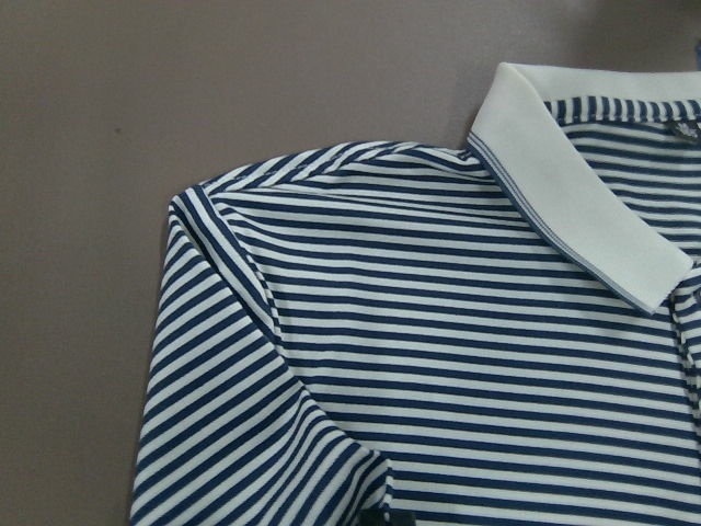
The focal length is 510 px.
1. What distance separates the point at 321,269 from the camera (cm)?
20.4 cm
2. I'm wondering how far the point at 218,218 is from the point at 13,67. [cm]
11.9 cm
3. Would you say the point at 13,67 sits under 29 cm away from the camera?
Yes
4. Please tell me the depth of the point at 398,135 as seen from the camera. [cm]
22.8 cm
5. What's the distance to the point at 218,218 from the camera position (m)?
0.201 m
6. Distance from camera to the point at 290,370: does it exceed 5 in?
Yes
